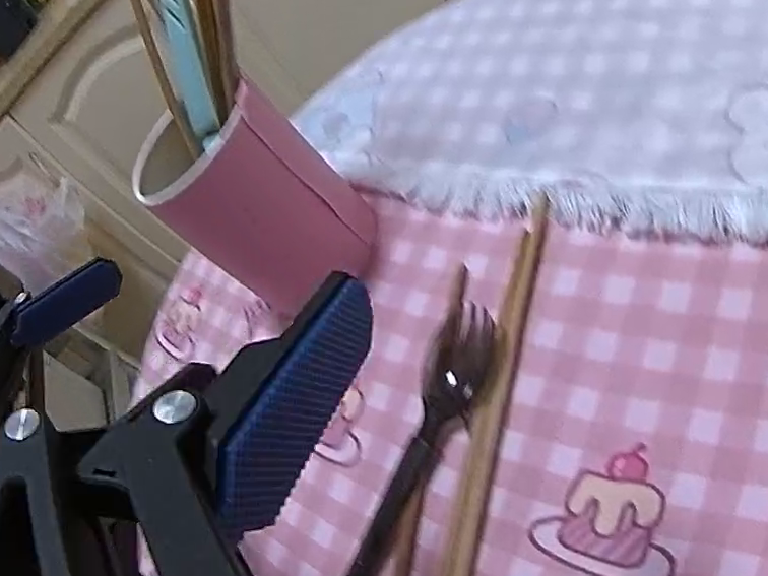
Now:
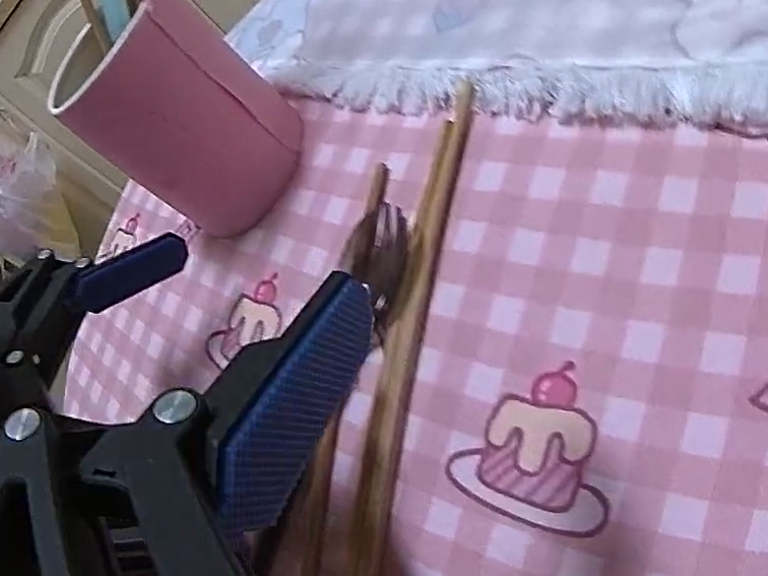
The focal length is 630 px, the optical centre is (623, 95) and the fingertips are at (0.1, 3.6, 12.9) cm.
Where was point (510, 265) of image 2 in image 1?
[587, 360]
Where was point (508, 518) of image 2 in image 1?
[585, 574]
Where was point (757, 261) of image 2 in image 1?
out of view
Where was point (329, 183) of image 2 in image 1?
[408, 277]
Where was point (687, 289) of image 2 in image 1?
[742, 383]
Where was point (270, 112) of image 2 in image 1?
[348, 207]
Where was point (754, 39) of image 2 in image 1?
out of view
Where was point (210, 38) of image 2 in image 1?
[294, 139]
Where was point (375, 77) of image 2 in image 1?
[449, 182]
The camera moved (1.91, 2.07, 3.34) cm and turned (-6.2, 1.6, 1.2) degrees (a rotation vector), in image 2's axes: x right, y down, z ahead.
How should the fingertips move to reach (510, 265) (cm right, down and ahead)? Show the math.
Same point in image 1: (587, 360)
Lens distortion: significant, but it mostly cancels in the depth
Without the rotation = (587, 360) rotated by (6.2, -1.6, -1.2) degrees = (576, 284)
Disparity in x = 576 − 510 = 66 px
Pixels from centre = 576 − 623 = -47 px
Depth = (focal length × move right − pixels from centre × move ahead) / disparity = (630 × 1.91 − (-47) × 3.34) / 66 = (1203.3 − (-156.98)) / 66 = 1360.28 / 66 = 20.6 cm
Right of the camera ≈ -3.8 cm
Down from the camera ≈ 5.8 cm
Offset = (right, down, depth) − fingertips = (-3.8, 5.8, 20.6) − (0.1, 3.6, 12.9) = (-3.9, 2.2, 7.7) cm
Between the fingers? no
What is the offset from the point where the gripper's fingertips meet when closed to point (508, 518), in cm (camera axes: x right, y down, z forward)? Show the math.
Same point in image 1: (585, 574)
Lens distortion: too large to triangulate
Estimated depth ≈ 15.3 cm
Right of the camera ≈ -3.4 cm
Down from the camera ≈ 12.5 cm
Offset = (right, down, depth) − fingertips = (-3.4, 12.5, 15.3) − (0.1, 3.6, 12.9) = (-3.5, 8.9, 2.4) cm
Between the fingers? no
